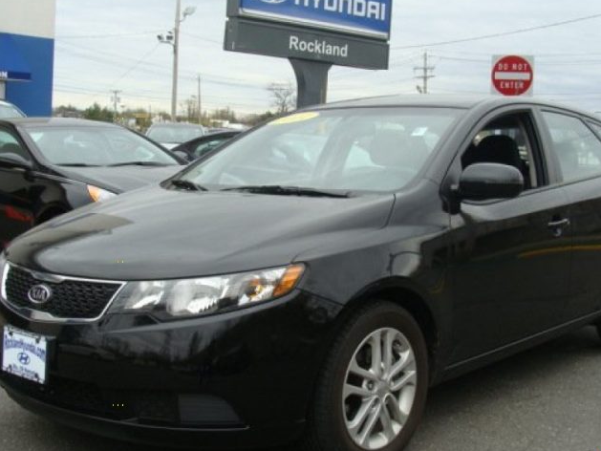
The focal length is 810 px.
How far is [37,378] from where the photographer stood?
311 centimetres

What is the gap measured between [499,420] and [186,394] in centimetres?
177

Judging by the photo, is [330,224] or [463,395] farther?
[463,395]

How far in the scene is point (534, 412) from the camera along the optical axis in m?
4.09

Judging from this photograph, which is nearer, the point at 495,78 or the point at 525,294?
the point at 525,294

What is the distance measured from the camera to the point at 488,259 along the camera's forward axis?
12.6 ft

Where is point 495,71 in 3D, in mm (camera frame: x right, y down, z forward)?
(2953, -2338, 12203)

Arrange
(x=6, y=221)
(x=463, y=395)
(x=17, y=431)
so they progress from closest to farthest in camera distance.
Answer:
(x=17, y=431) → (x=463, y=395) → (x=6, y=221)

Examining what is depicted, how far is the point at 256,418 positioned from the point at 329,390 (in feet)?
0.97

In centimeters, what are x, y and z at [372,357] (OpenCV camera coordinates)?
(29, 53, 325)

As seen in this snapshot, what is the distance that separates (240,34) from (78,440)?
38.7 feet

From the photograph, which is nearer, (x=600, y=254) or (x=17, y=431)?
(x=17, y=431)

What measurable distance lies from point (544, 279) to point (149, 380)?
2278 mm

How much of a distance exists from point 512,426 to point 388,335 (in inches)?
40.3

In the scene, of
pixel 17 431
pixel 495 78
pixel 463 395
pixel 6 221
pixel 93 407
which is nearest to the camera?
pixel 93 407

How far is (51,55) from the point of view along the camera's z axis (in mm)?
26296

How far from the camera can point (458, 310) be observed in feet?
12.0

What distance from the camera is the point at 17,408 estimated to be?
154 inches

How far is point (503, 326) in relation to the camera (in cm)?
398

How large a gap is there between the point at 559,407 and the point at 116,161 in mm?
4640

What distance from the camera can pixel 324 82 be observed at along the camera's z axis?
51.3 ft

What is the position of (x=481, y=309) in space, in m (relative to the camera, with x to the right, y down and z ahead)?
(0.85, 0.39, 3.81)

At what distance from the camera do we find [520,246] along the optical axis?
404 centimetres
